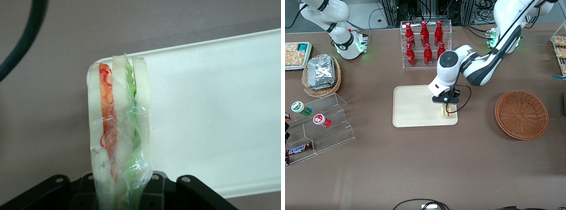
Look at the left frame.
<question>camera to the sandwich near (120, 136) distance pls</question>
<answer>It's about 109 millimetres away.</answer>
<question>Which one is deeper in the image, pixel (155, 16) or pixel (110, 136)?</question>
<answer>Farther: pixel (155, 16)</answer>
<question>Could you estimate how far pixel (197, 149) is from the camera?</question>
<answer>Its depth is about 304 millimetres.</answer>
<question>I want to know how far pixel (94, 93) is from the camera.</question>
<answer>122 millimetres, roughly.</answer>
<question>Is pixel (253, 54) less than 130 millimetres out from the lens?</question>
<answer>No.</answer>
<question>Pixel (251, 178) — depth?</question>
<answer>That's 311 millimetres.</answer>
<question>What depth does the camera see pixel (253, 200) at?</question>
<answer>Somewhere near 319 millimetres.</answer>
